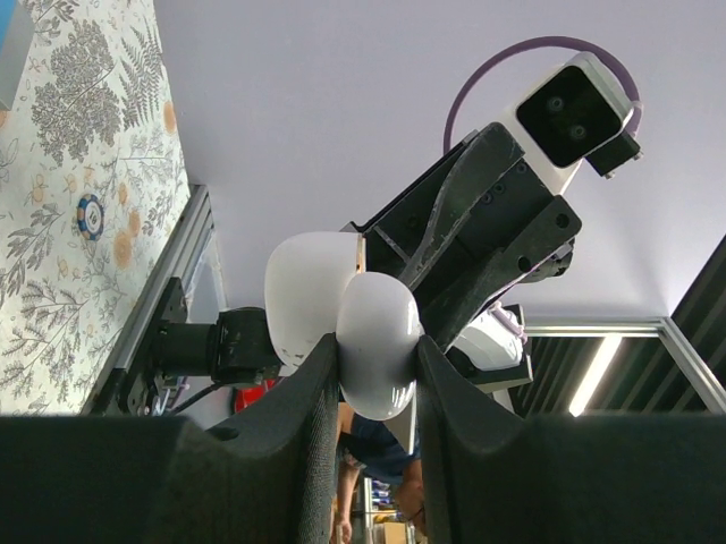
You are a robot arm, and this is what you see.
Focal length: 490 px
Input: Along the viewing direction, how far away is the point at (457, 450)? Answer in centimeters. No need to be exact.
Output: Approximately 6cm.
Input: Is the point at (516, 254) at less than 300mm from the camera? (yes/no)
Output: yes
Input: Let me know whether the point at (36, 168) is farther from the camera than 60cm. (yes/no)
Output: no
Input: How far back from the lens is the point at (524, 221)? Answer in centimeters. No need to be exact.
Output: Maybe 24cm.
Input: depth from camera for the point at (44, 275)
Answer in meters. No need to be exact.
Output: I'd say 0.37m.
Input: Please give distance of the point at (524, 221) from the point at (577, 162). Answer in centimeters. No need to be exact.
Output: ~5cm
